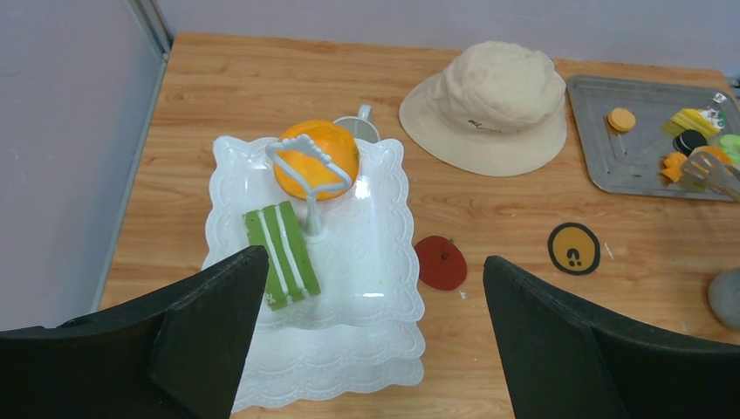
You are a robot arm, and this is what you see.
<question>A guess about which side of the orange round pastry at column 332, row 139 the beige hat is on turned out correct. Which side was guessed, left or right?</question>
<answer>right</answer>
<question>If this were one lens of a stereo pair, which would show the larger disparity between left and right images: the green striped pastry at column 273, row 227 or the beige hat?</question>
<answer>the green striped pastry</answer>
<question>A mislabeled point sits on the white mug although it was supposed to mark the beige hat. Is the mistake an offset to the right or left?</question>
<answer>left</answer>
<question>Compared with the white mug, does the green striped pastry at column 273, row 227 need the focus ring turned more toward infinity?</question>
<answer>no</answer>
